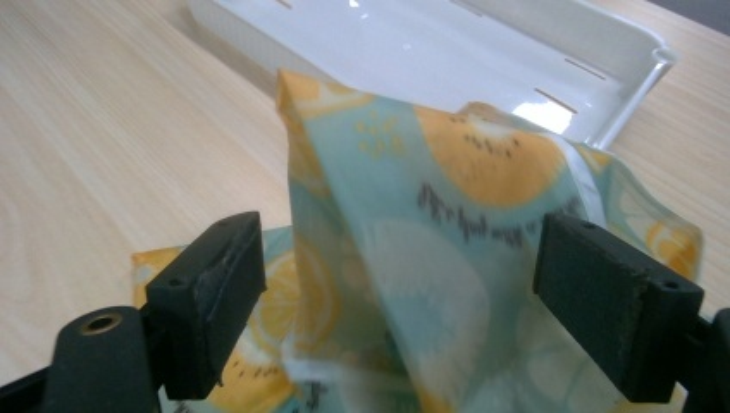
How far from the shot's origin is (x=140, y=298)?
169 mm

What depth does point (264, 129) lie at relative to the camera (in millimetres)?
241

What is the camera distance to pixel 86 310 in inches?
6.83

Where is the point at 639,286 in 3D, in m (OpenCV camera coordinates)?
(0.048, 0.014, 0.065)

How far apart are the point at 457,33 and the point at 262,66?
0.539 ft

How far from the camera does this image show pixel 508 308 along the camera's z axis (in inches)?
3.90

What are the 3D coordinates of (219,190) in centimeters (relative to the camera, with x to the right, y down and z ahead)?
(-8.3, -0.9, 21.4)

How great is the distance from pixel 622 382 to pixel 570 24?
30.9cm

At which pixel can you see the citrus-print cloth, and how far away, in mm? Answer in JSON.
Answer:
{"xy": [431, 258], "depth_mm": 95}

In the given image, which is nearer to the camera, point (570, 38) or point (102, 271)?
point (102, 271)

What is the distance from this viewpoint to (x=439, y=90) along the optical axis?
10.78 inches

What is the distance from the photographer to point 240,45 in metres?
0.270

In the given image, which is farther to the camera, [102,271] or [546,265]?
[102,271]

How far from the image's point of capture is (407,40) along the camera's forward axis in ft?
0.997

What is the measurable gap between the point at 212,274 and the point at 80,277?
159mm

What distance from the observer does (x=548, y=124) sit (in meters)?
0.263

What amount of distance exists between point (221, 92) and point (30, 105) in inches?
4.60

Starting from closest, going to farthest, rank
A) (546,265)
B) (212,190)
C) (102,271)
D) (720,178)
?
(546,265) < (102,271) < (212,190) < (720,178)
